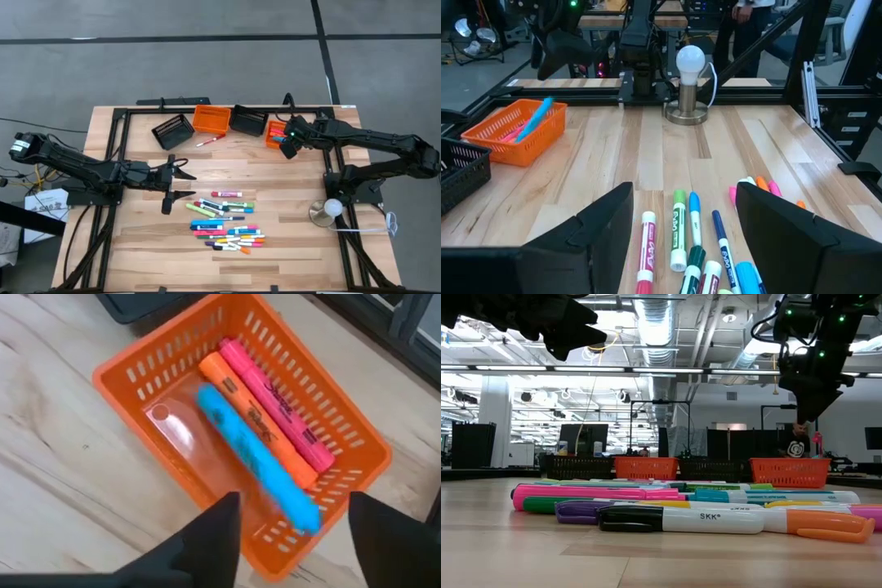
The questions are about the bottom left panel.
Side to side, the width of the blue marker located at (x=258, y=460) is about 0.018 metres.
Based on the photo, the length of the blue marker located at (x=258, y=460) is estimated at 0.120 metres.
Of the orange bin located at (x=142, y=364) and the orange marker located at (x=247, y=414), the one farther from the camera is the orange marker.
